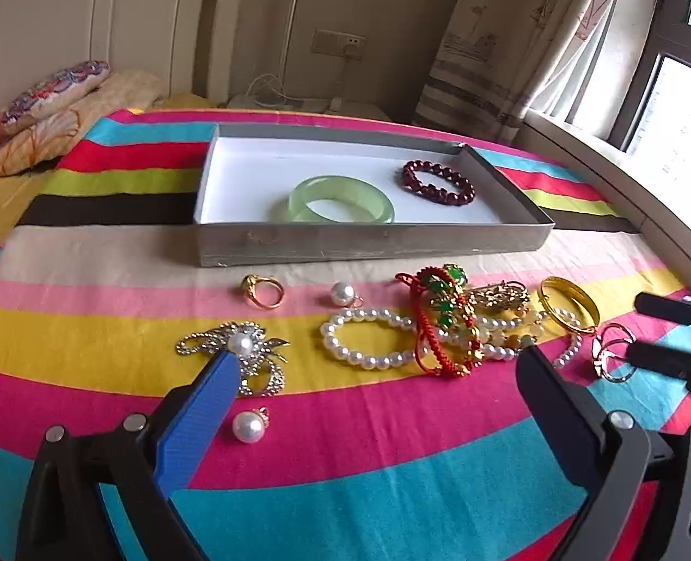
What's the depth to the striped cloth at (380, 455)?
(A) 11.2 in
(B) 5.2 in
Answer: B
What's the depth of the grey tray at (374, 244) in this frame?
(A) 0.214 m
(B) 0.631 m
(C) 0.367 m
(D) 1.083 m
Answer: A
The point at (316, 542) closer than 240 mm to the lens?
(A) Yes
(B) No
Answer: A
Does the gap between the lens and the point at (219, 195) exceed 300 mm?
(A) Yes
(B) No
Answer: B
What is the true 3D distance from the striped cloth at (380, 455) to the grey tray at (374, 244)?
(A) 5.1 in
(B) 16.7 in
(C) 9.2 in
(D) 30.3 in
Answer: A
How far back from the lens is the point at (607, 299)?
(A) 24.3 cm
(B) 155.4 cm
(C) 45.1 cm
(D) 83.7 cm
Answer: A
